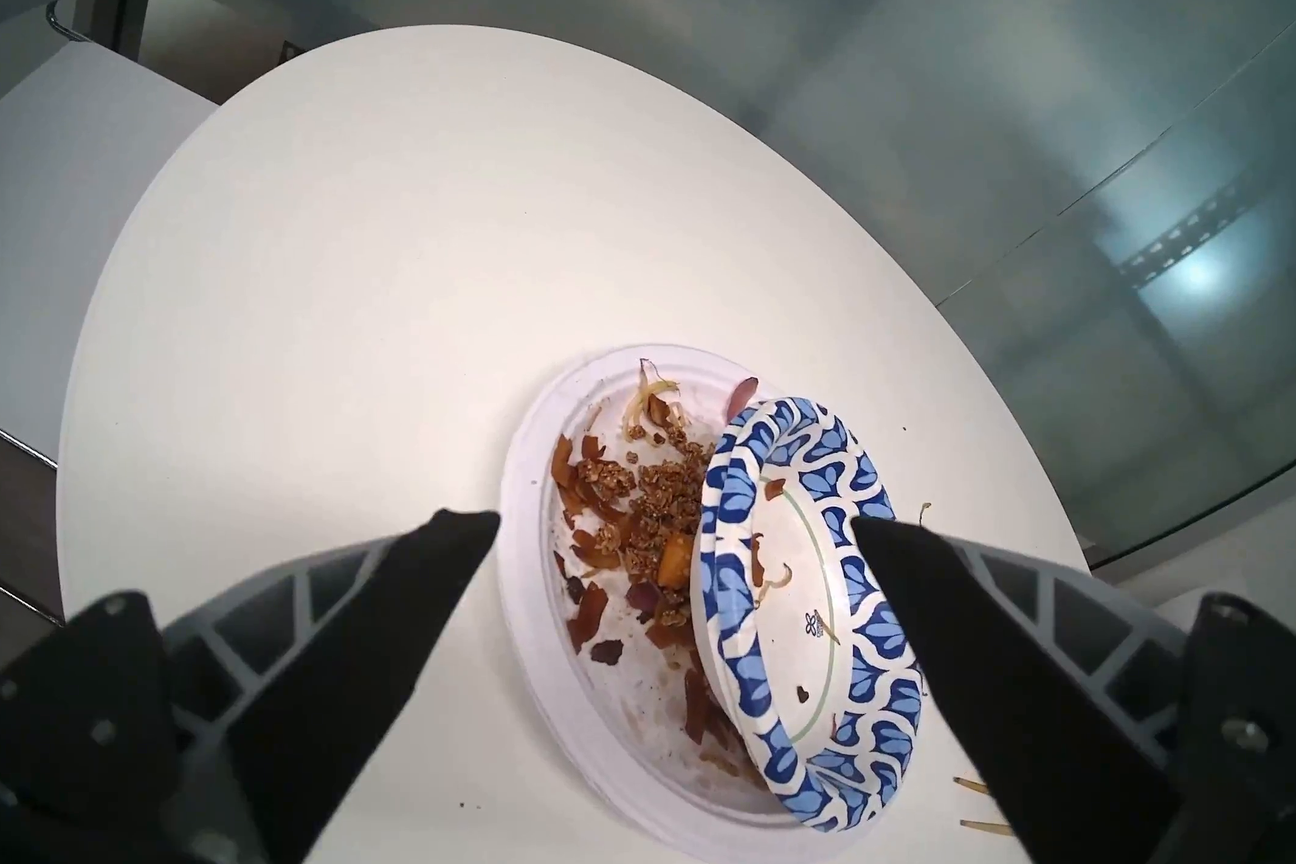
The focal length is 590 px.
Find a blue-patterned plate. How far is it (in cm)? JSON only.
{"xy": [808, 660], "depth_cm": 28.8}
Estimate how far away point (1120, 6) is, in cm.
66.6
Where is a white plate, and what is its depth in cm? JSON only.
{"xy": [614, 719], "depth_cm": 21.5}
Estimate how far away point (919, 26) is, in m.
0.74
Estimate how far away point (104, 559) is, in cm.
14.5
